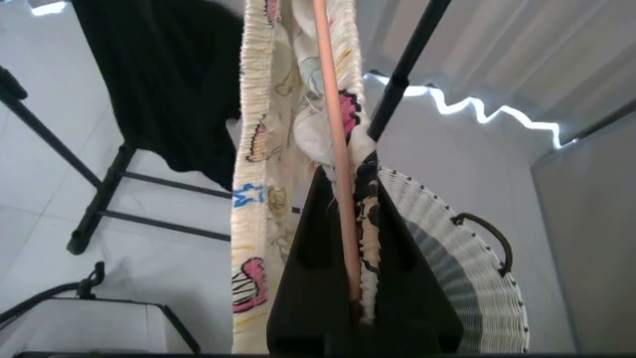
- If you measured from the camera, would the spot at (468,89) or the spot at (600,303) be closer?
- The spot at (600,303)
- How far is the spot at (633,87) from me, looking through this camera (cm)?
- About 125 centimeters
- how far between the spot at (44,31) and the spot at (600,303)
Use cm.
- About 228 centimeters
- What's the distance to the spot at (546,97) from the camera position (cm)?
- About 140 centimeters
- please estimate depth for the spot at (44,31)
Use cm.
- About 130 centimeters
- Along the viewing direction, how far away is the spot at (508,60) (cm)?
- About 125 centimeters
